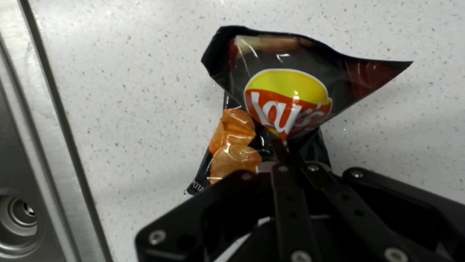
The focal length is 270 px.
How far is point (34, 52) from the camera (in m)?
0.224
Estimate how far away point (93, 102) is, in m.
0.236
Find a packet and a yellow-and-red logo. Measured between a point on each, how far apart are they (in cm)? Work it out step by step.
Packet: pixel (291, 81), depth: about 14.3 cm
Yellow-and-red logo: pixel (288, 100), depth: about 14.3 cm
Offset across the image: about 1.1 cm
Depth offset = 14.3 - 14.3 = 0.0 cm
Distance = sqrt(offset across the image^2 + depth offset^2) = sqrt(1.1^2 + 0.0^2) = 1.1 cm
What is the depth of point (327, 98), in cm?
14.3
